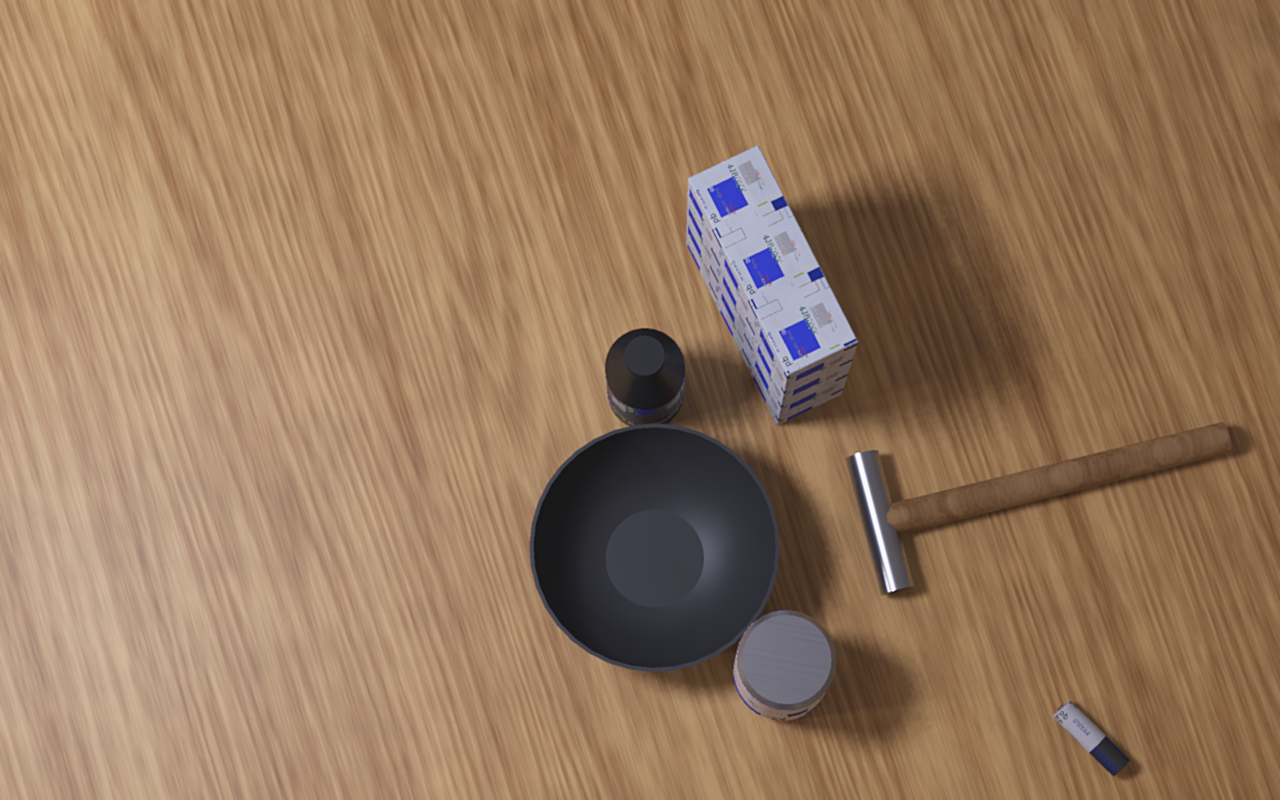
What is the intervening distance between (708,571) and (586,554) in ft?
0.314

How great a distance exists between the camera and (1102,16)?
96.93 inches

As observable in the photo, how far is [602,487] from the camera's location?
237.6 centimetres

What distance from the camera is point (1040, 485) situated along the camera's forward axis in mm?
2368

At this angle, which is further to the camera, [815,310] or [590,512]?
[590,512]

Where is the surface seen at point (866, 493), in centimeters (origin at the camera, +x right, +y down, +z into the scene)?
(17.5, 7.2, 236.8)

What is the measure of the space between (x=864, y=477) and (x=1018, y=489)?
119 mm

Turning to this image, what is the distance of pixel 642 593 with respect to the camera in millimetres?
2377

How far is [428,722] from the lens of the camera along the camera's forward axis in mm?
2364

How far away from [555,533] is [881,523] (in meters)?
0.252

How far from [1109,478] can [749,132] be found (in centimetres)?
39.7

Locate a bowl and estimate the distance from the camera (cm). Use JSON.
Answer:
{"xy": [654, 547], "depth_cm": 238.3}

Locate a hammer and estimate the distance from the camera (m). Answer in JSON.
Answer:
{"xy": [1005, 491], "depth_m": 2.367}

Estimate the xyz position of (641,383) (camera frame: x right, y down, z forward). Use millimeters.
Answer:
(1, -12, 2283)

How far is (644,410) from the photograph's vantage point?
2.318m

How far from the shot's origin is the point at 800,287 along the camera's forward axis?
2.208 metres

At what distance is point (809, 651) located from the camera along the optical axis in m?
2.261
